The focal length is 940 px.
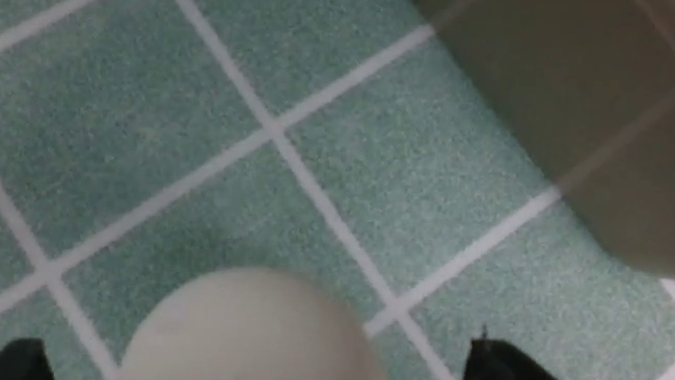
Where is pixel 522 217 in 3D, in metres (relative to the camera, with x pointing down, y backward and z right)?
(0.005, -0.187, 0.036)

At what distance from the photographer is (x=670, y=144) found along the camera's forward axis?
0.144 meters

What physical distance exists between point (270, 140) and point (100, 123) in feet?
0.105

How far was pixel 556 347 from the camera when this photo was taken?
7.15 inches

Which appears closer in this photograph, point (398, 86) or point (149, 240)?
point (149, 240)

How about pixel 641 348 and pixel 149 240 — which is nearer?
pixel 149 240

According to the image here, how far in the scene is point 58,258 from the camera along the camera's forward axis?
0.160 meters

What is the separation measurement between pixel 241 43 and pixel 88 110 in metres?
0.033

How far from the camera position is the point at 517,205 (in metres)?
0.188

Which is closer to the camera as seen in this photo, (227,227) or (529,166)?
(227,227)

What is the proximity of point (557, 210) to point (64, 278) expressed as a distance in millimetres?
96

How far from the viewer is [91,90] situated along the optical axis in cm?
17.0

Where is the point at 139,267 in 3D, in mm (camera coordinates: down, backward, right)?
(14, -164, -35)

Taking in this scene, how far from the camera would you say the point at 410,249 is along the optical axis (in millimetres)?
179

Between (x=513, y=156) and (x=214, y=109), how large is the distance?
6.0 centimetres

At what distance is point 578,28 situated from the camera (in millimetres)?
145

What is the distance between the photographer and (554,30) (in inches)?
5.96

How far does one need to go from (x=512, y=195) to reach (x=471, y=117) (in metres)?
0.017

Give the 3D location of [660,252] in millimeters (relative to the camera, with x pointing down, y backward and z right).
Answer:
(11, -170, 55)

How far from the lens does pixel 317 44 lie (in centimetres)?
18.5
